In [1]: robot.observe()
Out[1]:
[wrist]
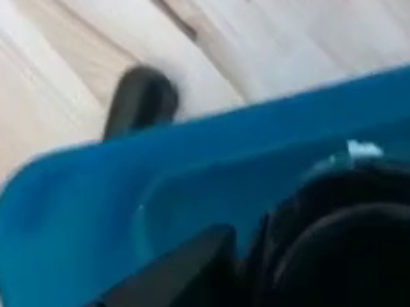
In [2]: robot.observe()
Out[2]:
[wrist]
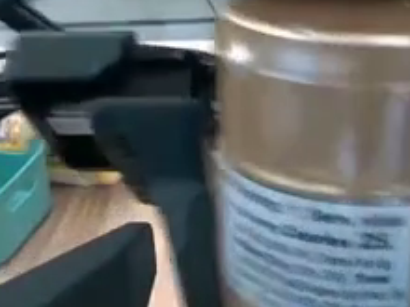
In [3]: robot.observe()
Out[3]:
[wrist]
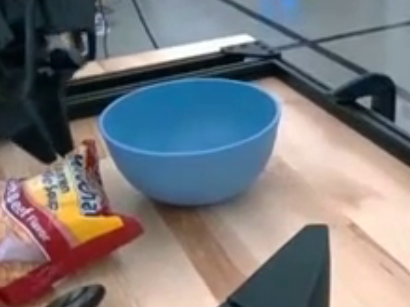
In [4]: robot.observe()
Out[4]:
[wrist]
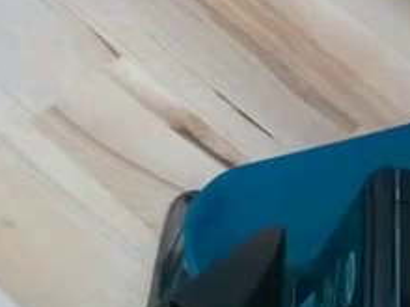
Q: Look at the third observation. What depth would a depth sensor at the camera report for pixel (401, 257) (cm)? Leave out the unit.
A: 43.5
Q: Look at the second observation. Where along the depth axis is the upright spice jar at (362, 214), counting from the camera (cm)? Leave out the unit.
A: 10.6
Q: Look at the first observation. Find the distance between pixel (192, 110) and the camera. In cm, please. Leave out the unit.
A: 19.6
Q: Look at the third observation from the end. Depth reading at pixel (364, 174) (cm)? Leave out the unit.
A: 10.3
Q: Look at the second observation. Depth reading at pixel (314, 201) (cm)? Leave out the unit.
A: 10.8
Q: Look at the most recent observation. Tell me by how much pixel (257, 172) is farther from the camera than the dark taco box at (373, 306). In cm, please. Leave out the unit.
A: 3.1
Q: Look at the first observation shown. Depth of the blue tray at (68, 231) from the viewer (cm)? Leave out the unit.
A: 15.7
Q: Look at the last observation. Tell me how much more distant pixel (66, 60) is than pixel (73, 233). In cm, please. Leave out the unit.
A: 3.4
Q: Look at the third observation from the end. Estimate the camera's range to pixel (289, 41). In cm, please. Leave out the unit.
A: 9.9
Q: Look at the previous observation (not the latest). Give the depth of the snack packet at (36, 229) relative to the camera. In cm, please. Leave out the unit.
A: 43.6
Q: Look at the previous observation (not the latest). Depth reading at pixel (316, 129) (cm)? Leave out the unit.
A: 63.7
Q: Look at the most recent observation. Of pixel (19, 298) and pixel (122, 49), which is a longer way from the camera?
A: pixel (122, 49)
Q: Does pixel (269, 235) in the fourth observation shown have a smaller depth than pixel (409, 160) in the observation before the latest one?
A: Yes.
